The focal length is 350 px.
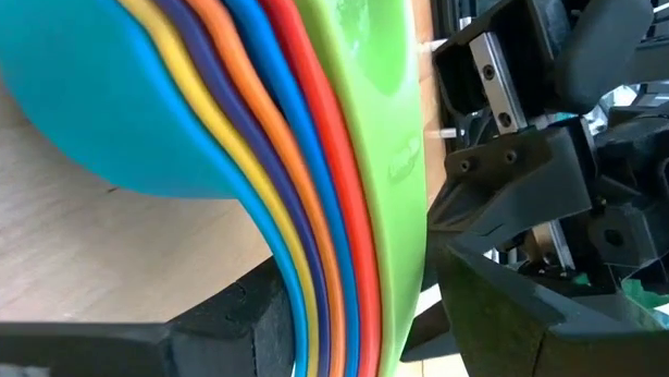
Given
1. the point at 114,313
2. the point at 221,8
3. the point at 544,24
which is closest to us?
the point at 221,8

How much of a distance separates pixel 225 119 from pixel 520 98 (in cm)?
11.5

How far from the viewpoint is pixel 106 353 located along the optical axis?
36mm

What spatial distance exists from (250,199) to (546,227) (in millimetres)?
126

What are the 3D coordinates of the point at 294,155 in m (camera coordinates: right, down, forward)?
(-0.008, -0.007, 0.070)

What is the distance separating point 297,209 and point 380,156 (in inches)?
0.82

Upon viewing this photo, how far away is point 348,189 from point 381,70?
26 millimetres

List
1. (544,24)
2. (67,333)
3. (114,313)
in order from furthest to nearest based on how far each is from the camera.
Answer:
(544,24), (114,313), (67,333)

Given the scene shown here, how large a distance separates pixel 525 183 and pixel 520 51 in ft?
0.167

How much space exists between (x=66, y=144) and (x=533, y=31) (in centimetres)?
15.1

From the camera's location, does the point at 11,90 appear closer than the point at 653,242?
Yes

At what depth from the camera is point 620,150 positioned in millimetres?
124

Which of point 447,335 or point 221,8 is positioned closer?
point 221,8

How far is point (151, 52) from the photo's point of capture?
63 mm

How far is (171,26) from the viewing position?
0.202 ft

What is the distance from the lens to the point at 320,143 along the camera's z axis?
7.0 cm

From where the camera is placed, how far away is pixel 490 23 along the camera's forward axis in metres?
0.133

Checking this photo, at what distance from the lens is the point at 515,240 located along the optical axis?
0.514 ft

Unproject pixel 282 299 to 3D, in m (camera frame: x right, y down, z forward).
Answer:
(-0.011, 0.023, 0.073)

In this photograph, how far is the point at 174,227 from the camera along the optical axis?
122 millimetres

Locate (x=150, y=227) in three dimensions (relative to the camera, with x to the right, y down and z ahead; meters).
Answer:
(-0.059, 0.012, 0.114)

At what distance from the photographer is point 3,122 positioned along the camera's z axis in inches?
3.22

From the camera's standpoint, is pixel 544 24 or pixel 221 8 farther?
pixel 544 24
